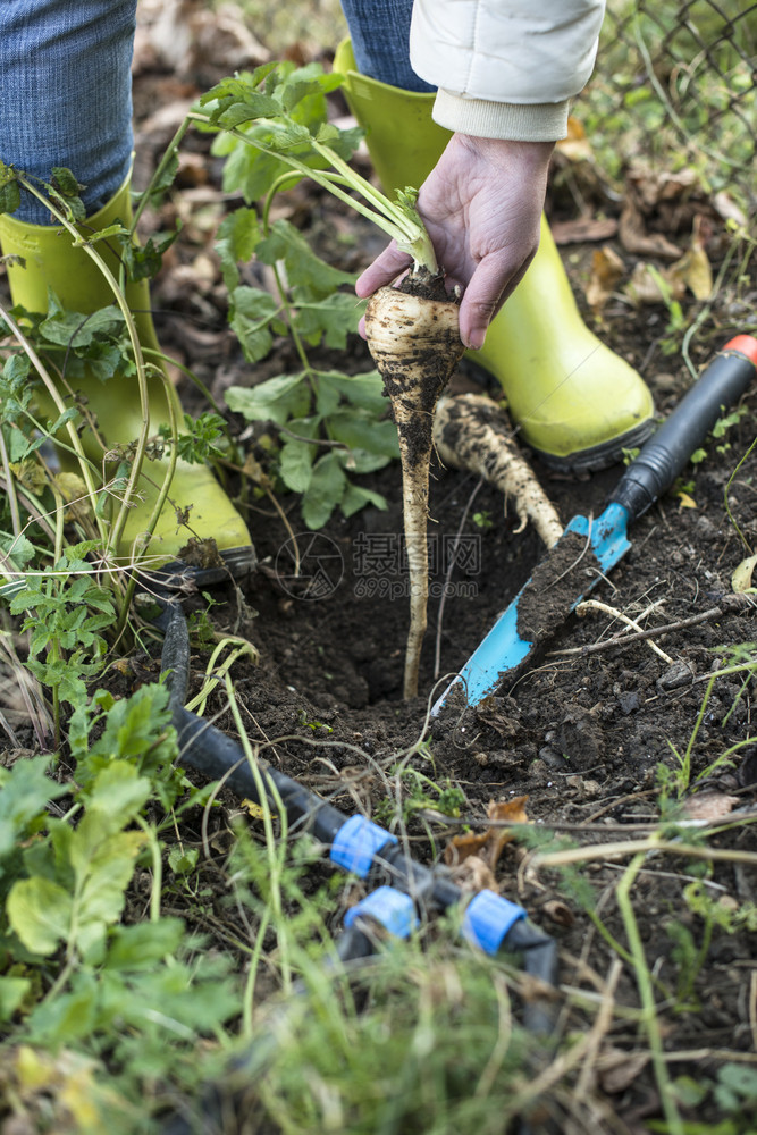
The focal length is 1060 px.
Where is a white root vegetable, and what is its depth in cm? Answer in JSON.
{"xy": [413, 400], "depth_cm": 68.6}
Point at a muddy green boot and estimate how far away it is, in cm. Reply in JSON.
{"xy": [531, 319], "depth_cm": 82.5}
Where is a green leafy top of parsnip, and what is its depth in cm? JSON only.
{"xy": [310, 145], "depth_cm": 67.5}
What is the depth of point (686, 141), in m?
1.033
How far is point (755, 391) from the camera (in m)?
0.815
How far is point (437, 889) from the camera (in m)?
0.504
